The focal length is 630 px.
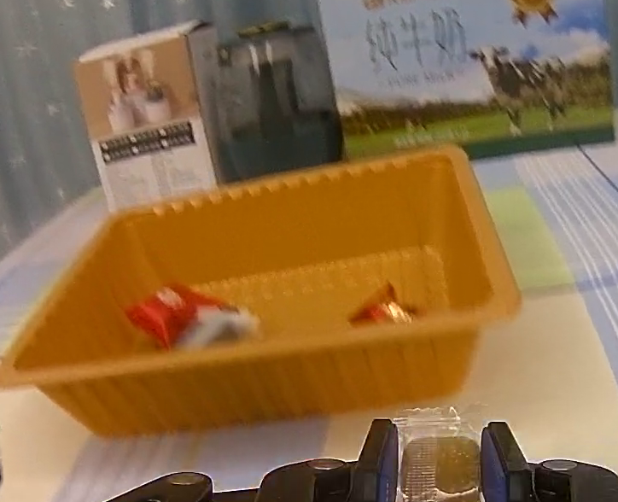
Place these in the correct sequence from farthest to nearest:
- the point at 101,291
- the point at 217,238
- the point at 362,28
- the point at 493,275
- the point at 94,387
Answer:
the point at 362,28, the point at 217,238, the point at 101,291, the point at 94,387, the point at 493,275

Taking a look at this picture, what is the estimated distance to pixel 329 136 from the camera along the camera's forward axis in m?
0.650

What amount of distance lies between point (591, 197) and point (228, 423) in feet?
1.122

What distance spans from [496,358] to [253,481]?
0.480 ft

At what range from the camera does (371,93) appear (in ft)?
2.020

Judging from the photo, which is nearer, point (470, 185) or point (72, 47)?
point (470, 185)

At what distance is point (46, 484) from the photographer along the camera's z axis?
323 mm

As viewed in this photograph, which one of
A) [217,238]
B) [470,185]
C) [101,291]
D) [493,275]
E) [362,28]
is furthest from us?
[362,28]

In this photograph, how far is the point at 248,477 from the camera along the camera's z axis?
298 millimetres

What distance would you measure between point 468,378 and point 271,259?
7.81 inches

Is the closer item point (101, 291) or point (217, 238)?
point (101, 291)

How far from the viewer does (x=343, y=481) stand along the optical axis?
0.319 feet

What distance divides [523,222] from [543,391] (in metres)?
0.202

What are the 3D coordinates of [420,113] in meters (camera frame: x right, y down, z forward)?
(0.107, -0.137, 0.616)

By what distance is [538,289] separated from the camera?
38.4 cm

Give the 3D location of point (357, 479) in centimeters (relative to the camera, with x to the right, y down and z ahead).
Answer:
(0.7, 3.6, 9.8)

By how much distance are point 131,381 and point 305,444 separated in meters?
0.093

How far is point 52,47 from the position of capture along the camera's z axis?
881mm

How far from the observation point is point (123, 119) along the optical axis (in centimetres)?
66.1

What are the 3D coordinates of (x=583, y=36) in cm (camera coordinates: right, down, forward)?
(25.8, -21.4, 55.6)

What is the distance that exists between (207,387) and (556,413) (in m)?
0.172

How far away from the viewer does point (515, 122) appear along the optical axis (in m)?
0.604

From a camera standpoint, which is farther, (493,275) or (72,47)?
(72,47)
